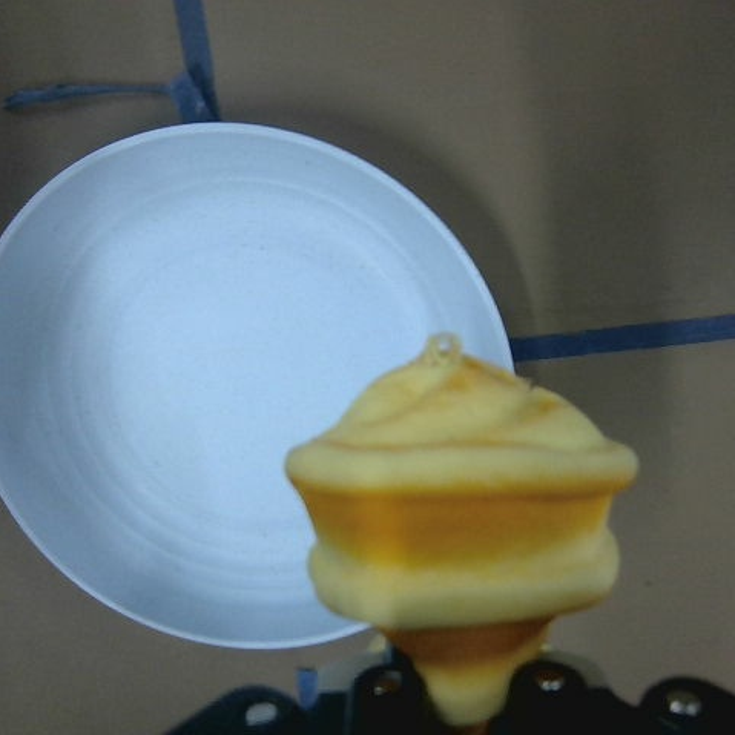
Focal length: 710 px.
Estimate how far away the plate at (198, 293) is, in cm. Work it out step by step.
Actual span ≈ 19.4 cm
Edges: (89, 593), (340, 151)
Span in pixels = √((340 − 89)² + (593 − 151)²) = 508 px
Depth = focal length × actual span ÷ span in pixels = 710 × 19.4 ÷ 508 = 27.1 cm
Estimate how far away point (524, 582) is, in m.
0.112
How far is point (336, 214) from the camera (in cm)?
26.1
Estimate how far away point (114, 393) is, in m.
0.286
